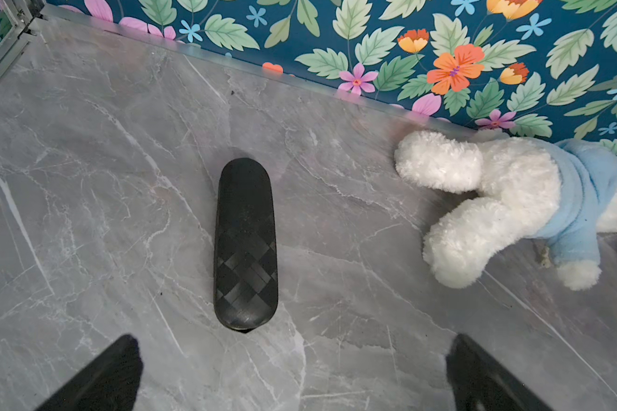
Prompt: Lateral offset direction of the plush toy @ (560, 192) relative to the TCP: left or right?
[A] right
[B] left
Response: [A]

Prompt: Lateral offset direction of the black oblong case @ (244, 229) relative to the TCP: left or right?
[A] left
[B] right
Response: [A]

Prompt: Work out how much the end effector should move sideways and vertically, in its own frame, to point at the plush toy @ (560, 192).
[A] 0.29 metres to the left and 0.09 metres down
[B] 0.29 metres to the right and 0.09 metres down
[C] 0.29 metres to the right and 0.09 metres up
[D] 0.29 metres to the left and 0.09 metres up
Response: [B]

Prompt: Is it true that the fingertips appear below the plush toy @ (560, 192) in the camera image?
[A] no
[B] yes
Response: [B]

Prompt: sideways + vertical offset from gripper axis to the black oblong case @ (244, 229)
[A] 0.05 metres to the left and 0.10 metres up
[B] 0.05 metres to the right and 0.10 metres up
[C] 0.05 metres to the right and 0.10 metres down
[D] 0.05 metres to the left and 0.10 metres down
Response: [D]

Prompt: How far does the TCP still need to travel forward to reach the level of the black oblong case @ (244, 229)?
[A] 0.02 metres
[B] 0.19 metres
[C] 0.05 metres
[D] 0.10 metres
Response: [B]

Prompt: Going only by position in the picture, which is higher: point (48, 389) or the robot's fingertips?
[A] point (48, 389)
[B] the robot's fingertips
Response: [B]

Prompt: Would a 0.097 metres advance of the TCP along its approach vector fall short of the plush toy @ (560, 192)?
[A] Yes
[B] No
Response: [A]

